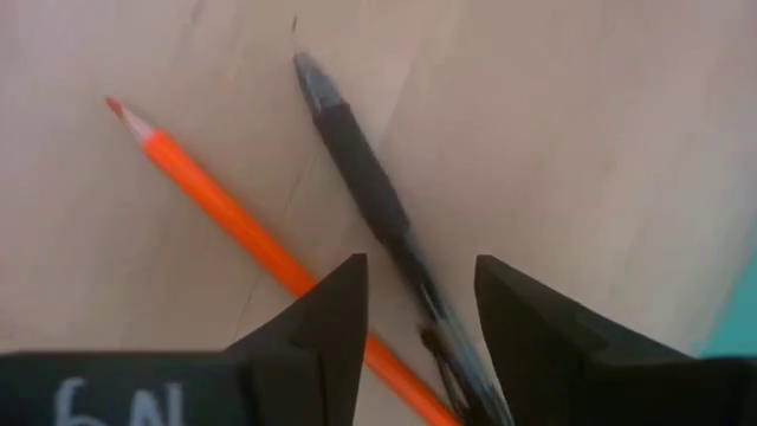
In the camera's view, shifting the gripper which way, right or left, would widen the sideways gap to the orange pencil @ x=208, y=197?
Right
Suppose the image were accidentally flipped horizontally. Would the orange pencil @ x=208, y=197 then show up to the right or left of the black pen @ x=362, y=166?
Right
